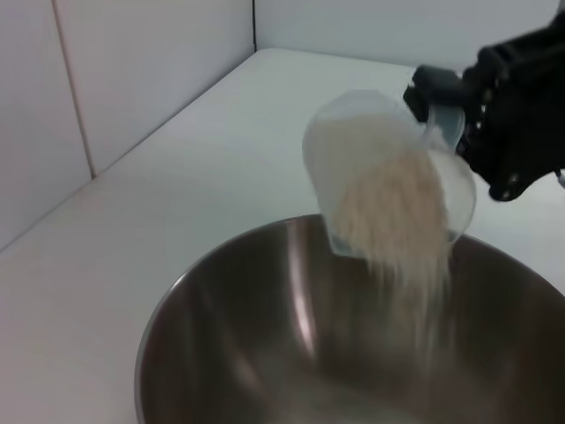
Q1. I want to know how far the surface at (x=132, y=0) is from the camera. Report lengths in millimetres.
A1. Around 559 millimetres.

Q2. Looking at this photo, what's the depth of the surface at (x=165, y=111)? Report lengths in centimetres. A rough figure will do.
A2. Somewhere near 66 centimetres.

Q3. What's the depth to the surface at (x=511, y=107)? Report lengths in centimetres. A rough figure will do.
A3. 30 centimetres, roughly.

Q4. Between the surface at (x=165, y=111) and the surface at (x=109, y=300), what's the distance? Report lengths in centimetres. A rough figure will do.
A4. It's about 29 centimetres.

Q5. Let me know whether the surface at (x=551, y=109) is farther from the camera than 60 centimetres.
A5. no

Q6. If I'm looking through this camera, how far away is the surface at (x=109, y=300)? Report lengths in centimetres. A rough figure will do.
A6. I'd say 43 centimetres.

